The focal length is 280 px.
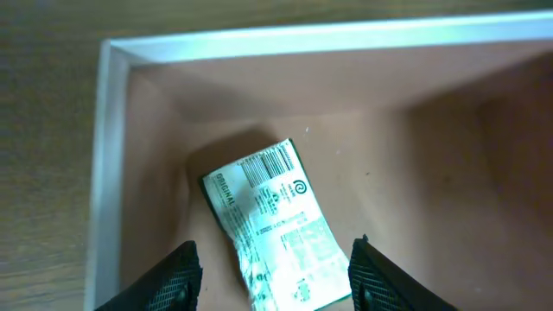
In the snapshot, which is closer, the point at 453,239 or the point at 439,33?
the point at 439,33

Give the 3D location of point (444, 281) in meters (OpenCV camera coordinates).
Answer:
(0.100, 0.075, 0.165)

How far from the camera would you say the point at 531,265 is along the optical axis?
0.546 feet

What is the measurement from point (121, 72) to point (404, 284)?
109 millimetres

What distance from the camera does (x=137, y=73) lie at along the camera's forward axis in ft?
0.36

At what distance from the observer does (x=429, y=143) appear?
18.1 cm

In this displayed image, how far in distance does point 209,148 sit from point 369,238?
115 millimetres

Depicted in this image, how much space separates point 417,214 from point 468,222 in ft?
0.10

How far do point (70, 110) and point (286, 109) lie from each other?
5.89 inches

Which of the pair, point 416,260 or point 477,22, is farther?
point 416,260

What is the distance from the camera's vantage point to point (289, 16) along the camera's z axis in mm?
202

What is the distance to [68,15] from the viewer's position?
0.21m

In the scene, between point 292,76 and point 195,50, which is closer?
point 195,50

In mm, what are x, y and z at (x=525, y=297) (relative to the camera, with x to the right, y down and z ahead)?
(146, 83, 163)

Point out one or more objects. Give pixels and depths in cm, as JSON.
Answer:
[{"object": "green-and-white soap packet", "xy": [272, 225], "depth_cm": 14.5}]

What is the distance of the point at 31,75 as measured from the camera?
0.20 m

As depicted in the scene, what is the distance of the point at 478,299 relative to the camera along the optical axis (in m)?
0.16

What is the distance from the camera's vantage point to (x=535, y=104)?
14.2cm
